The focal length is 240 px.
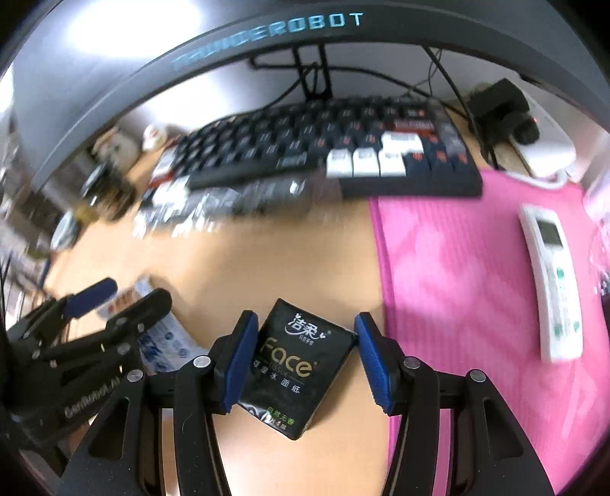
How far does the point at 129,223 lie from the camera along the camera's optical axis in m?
0.21

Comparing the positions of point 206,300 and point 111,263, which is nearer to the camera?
point 206,300

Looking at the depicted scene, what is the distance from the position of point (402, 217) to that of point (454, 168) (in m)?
0.05

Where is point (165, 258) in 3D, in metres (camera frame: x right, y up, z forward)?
(-0.114, -0.001, 0.171)

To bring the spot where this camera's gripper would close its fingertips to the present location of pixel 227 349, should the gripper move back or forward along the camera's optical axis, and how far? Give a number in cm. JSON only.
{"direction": "back", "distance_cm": 4.6}

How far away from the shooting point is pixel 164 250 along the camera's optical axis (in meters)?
0.17

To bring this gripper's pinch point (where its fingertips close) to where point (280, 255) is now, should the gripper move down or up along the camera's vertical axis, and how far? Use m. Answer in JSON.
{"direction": "up", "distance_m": 0.037}

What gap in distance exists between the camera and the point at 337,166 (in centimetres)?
14.6

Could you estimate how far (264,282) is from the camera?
0.474 ft

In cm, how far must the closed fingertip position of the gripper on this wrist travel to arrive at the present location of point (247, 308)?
3.7

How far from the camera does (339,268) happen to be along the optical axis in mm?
140

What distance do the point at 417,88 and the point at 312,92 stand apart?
0.378 feet

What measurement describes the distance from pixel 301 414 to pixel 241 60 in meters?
0.30

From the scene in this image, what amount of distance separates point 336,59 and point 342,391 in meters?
0.28

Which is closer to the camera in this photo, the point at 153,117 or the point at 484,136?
the point at 484,136

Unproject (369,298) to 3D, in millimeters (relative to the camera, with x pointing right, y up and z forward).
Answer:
(37, -24, 128)

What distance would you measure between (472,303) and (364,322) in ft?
0.23

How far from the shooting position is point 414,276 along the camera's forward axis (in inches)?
4.91

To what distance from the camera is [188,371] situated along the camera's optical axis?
0.223ft

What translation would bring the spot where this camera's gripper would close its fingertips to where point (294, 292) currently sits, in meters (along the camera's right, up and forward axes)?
(-0.006, 0.016, 0.009)

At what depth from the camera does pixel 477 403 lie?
0.05 meters

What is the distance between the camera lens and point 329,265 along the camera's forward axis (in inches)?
5.58

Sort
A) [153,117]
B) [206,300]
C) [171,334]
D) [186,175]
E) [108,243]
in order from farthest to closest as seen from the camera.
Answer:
[153,117], [108,243], [186,175], [206,300], [171,334]

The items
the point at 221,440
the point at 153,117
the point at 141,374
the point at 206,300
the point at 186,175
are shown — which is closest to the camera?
the point at 141,374

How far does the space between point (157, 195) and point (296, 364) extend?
7.15 inches

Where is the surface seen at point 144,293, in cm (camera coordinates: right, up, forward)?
(-12.5, -2.9, 15.2)

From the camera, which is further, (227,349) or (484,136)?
(484,136)
